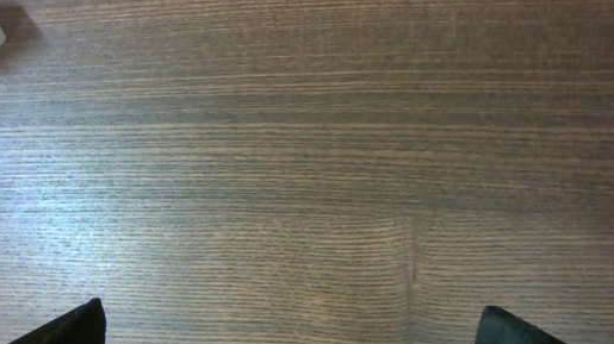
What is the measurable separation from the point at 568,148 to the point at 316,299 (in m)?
0.136

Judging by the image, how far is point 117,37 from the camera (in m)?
0.202

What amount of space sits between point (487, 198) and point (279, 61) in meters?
0.119

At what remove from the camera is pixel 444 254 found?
178 mm

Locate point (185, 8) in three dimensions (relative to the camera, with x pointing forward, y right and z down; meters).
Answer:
(0.203, -0.064, -0.086)

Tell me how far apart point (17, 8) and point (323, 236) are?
20.8 centimetres

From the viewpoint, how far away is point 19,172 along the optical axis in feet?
0.632

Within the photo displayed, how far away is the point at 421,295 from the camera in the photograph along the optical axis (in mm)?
175

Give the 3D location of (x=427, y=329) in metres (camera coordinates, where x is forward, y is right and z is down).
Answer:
(0.173, 0.054, 0.070)

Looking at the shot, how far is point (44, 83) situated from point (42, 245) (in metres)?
0.085

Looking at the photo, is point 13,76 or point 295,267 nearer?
point 295,267

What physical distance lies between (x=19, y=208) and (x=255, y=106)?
0.132 meters

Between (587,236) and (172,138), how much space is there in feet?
0.653

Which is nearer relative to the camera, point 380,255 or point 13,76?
point 380,255

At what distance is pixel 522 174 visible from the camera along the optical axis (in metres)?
0.182

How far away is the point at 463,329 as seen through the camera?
17.2 cm

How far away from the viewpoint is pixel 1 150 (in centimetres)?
19.5

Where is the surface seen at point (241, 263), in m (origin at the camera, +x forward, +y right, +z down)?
(0.181, -0.031, 0.043)

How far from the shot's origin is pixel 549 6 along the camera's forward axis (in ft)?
0.639

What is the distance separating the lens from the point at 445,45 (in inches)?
7.62
